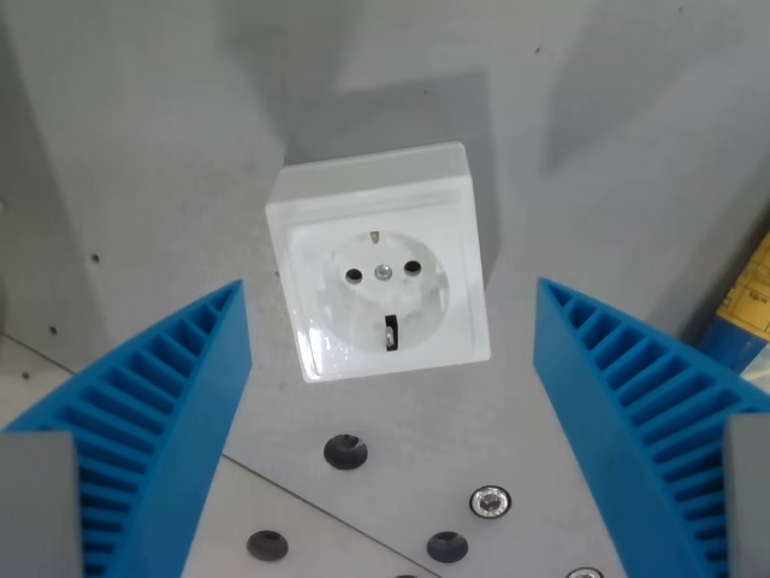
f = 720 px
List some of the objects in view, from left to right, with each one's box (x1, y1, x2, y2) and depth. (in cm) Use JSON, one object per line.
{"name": "white power socket", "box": [266, 142, 490, 383], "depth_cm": 22.5}
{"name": "silver metal screw", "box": [374, 264, 392, 281], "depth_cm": 23.1}
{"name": "silver metal screw", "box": [470, 486, 511, 519], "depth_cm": 31.2}
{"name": "yellow and blue bottle", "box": [699, 234, 770, 389], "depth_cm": 25.2}

